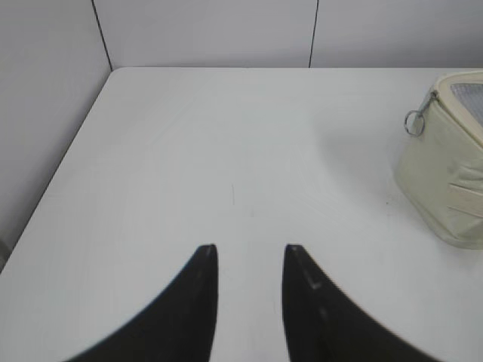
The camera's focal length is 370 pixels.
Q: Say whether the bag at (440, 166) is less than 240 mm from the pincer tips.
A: Nope.
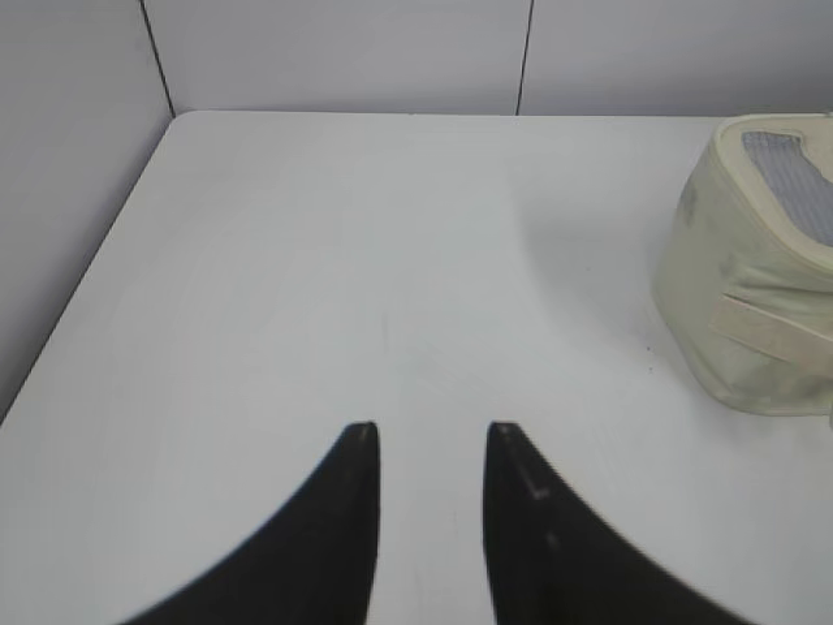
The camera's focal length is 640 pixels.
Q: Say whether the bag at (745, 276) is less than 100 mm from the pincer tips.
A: Nope.
